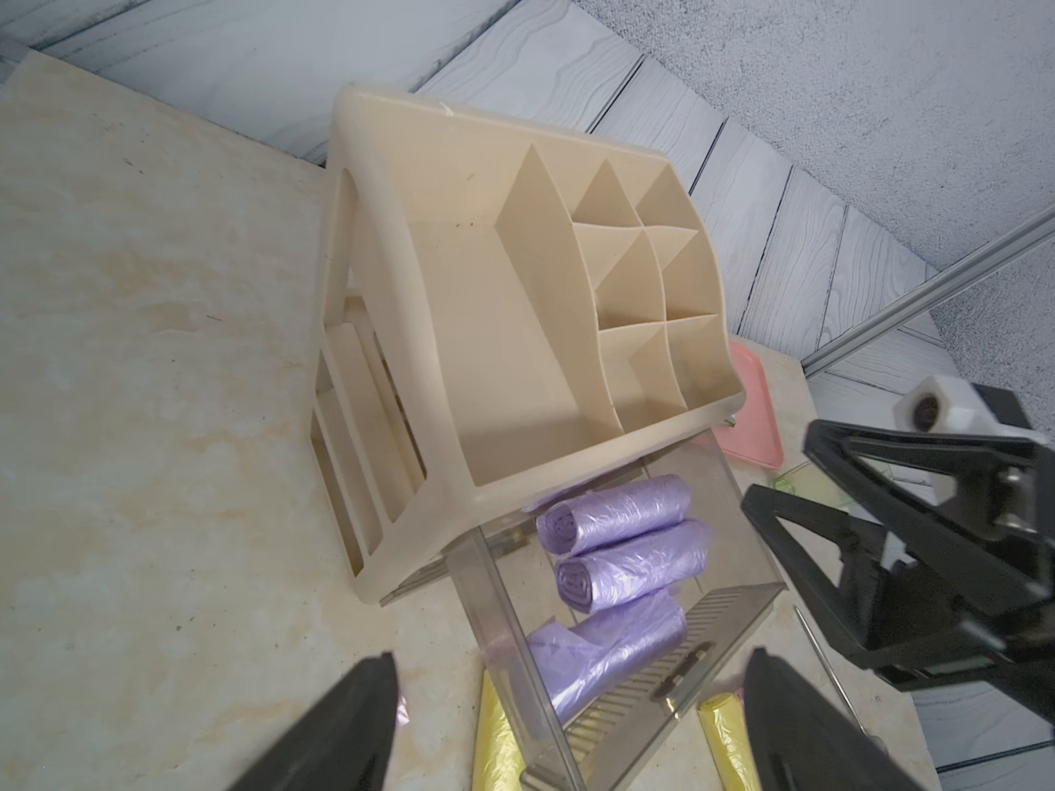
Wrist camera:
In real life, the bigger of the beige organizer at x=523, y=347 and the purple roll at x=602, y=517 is the beige organizer.
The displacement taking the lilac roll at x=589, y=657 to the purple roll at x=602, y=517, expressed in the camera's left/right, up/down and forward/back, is 0.008 m to the right, 0.063 m up and 0.013 m forward.
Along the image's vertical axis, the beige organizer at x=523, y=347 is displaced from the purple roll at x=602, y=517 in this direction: up.
